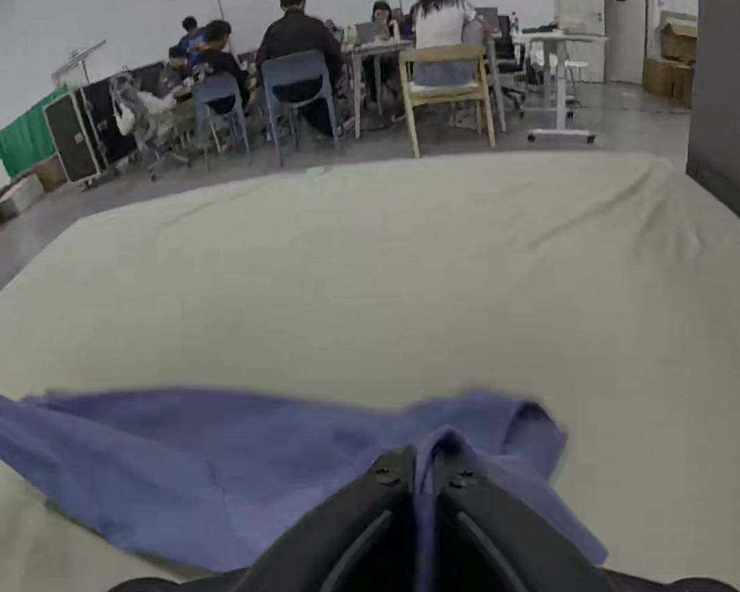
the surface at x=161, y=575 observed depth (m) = 0.26
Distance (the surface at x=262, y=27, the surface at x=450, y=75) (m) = 4.04
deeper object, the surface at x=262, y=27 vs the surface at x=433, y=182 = surface at x=262, y=27
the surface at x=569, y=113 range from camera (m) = 3.06
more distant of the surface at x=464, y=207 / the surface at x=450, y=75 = surface at x=450, y=75
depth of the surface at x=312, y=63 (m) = 2.37
